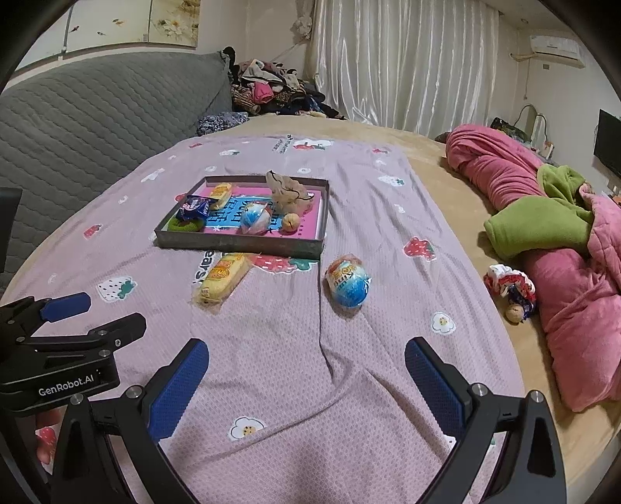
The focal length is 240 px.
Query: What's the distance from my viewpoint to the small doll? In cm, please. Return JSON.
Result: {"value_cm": 30.5}
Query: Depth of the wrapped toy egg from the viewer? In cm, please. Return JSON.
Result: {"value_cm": 26.6}
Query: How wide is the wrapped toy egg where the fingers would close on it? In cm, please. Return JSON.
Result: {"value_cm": 5.0}
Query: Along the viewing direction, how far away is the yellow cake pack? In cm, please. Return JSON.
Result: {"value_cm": 28.4}
